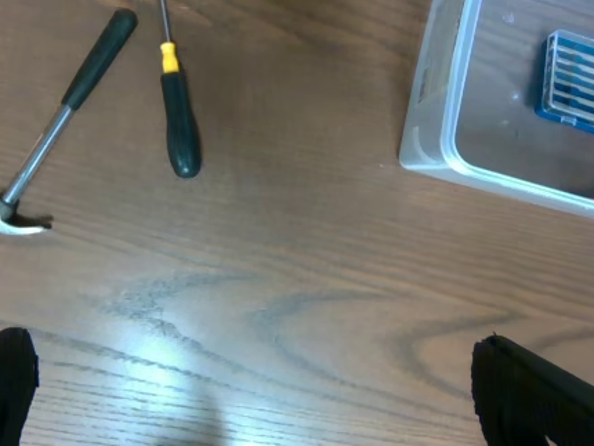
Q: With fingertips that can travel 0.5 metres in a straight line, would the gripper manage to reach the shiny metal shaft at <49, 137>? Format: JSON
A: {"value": true}
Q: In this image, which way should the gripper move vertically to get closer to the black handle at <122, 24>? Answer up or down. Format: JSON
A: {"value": "up"}
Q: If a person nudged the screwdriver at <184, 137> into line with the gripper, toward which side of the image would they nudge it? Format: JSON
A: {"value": "right"}
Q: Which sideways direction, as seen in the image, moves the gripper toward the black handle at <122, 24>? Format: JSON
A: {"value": "left"}
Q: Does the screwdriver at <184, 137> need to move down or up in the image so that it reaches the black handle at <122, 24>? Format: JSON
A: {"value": "up"}
